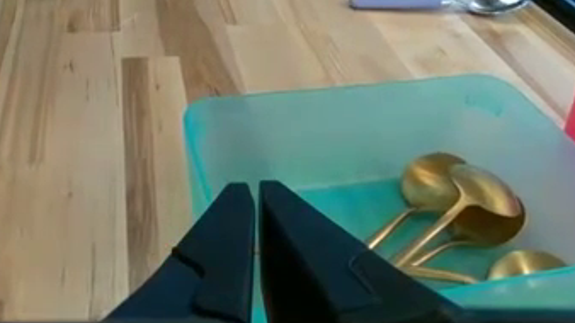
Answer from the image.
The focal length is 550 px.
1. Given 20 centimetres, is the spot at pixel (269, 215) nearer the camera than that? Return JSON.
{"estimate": true}
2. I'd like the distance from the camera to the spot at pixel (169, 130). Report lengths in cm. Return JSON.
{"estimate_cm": 35.5}
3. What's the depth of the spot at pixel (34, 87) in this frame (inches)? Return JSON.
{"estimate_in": 14.3}
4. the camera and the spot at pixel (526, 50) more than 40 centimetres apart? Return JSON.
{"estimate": true}
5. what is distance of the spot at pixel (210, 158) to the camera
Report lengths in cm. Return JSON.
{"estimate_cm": 28.9}
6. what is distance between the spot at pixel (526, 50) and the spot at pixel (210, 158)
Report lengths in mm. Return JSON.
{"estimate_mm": 338}
